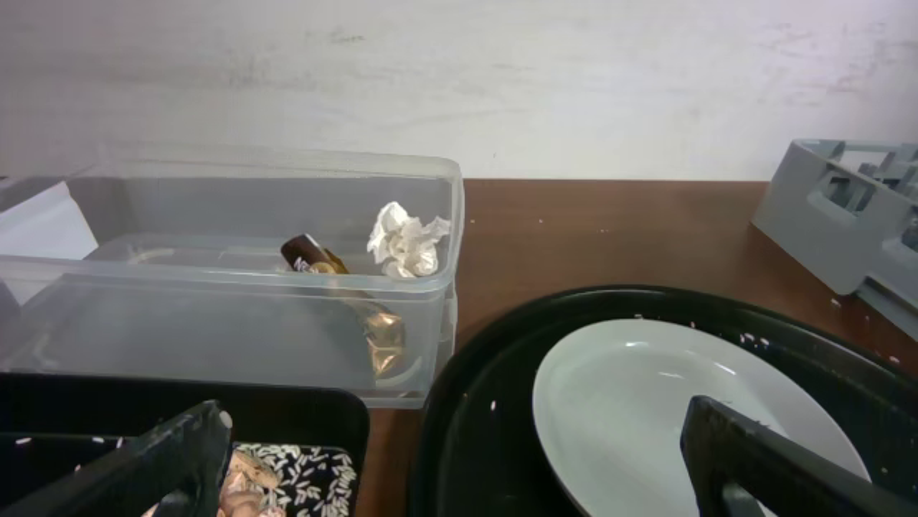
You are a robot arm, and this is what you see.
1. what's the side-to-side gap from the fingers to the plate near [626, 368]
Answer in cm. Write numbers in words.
right twelve centimetres
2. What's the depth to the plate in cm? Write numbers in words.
thirty-four centimetres
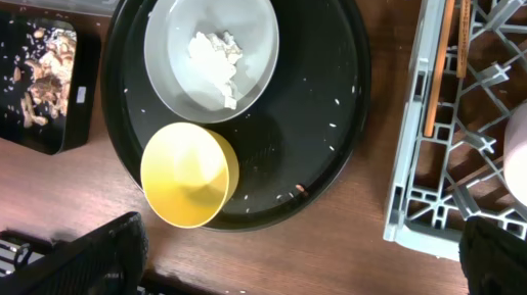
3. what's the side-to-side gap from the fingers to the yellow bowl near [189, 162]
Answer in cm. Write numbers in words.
left fifteen centimetres
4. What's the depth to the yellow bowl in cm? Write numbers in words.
forty-three centimetres
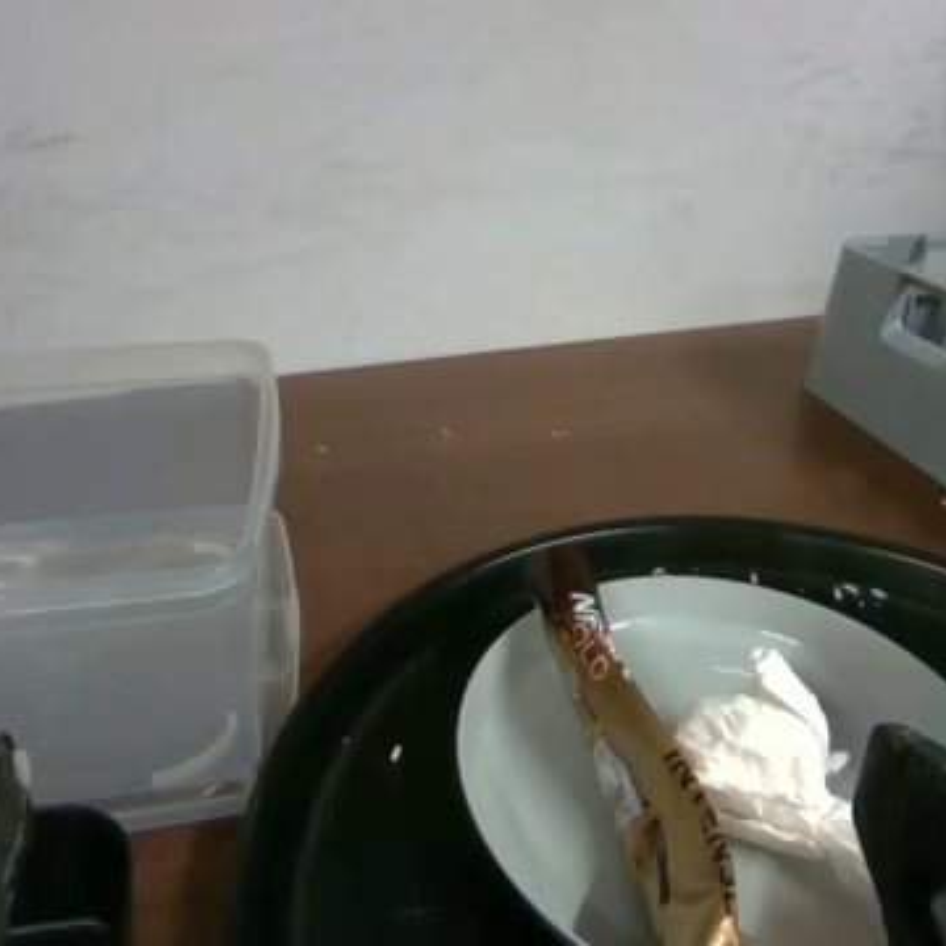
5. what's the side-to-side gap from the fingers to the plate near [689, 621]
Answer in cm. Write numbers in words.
right ten centimetres
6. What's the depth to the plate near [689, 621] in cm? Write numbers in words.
thirty-seven centimetres
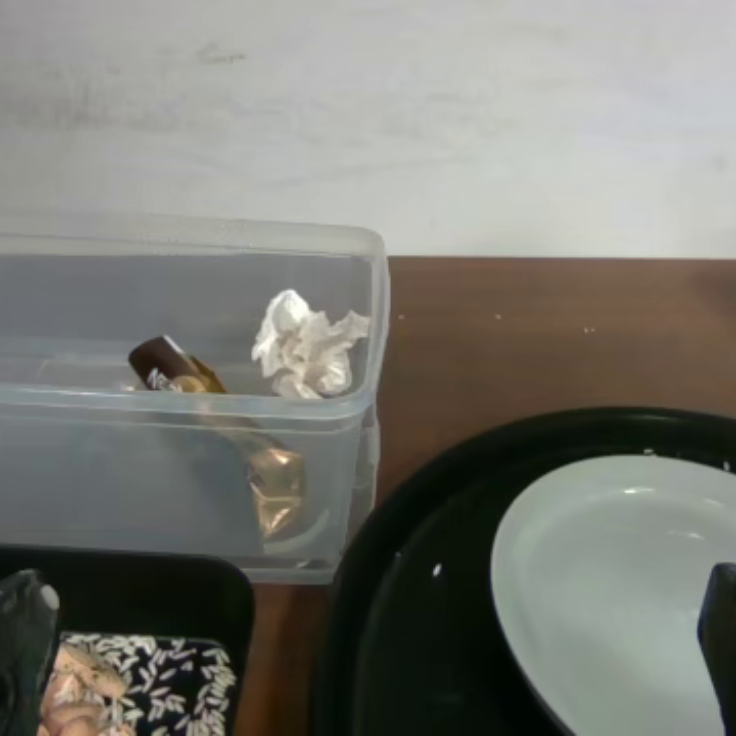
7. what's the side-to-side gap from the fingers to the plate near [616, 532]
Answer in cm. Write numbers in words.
right twelve centimetres
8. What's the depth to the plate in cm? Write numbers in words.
thirty-four centimetres
